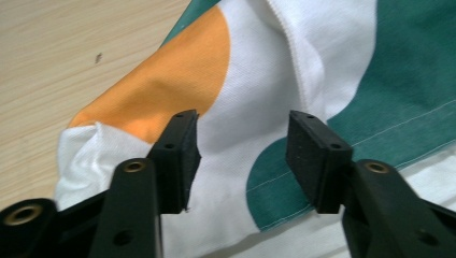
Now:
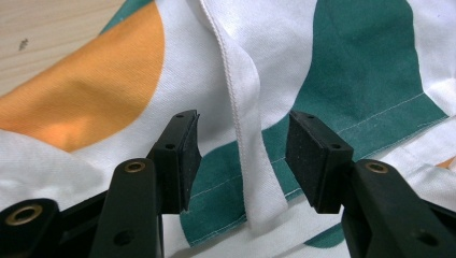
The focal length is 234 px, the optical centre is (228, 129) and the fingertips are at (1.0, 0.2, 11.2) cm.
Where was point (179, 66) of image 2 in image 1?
[243, 61]
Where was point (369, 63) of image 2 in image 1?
[439, 47]
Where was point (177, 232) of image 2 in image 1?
[247, 218]
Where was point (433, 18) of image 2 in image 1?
out of view
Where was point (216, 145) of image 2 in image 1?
[277, 137]
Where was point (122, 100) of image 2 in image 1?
[192, 96]
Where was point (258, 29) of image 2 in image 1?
[319, 21]
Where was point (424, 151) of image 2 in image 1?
out of view
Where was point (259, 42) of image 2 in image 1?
[320, 33]
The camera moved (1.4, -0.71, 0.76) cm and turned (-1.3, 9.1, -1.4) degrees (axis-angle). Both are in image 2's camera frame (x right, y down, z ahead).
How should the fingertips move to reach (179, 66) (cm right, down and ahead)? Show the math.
Same point in image 1: (243, 61)
Lens distortion: small
With the camera's turn undone = (243, 61) rotated by (1.3, -9.1, 1.4) degrees = (207, 55)
Parallax in x = 207 − 179 = 28 px
Pixels from centre = 207 − 228 = -21 px
Depth = (focal length × move right − pixels from centre × move ahead) ÷ parallax = (234 × 1.4 − (-21) × 0.76) ÷ 28 = (327.6 − (-15.96)) ÷ 28 = 343.56 ÷ 28 = 12.3 cm
Right of the camera = (x − centre x) × depth ÷ focal length = (179 − 228) × 12.3 ÷ 234 = -2.6 cm
Down from the camera = (y − centre y) × depth ÷ focal length = (66 − 129) × 12.3 ÷ 234 = -3.3 cm
Offset = (right, down, depth) − fingertips = (-2.6, -3.3, 12.3) − (1.0, 0.2, 11.2) = (-3.6, -3.5, 1.1) cm
Would the fingertips close on that exact spot? no
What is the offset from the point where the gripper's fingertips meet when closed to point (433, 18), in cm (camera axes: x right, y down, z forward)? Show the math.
Same point in image 1: out of view, so can't triangulate
Depth ≈ 17.6 cm
Right of the camera ≈ 15.6 cm
Down from the camera ≈ -8.4 cm
Offset = (right, down, depth) − fingertips = (15.6, -8.4, 17.6) − (1.0, 0.2, 11.2) = (14.6, -8.6, 6.4) cm
Would the fingertips close on that exact spot? no
